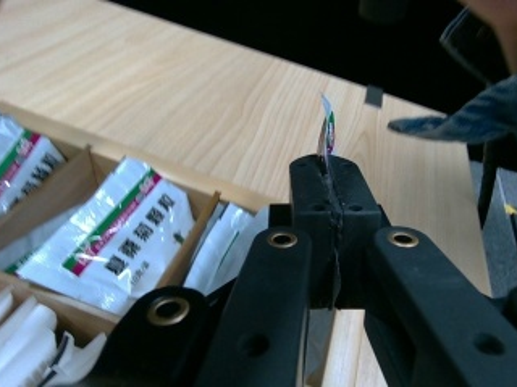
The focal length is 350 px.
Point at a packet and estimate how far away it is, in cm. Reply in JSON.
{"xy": [102, 262], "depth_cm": 13.9}
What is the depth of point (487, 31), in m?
0.185
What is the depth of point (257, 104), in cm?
36.7
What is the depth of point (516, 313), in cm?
5.9
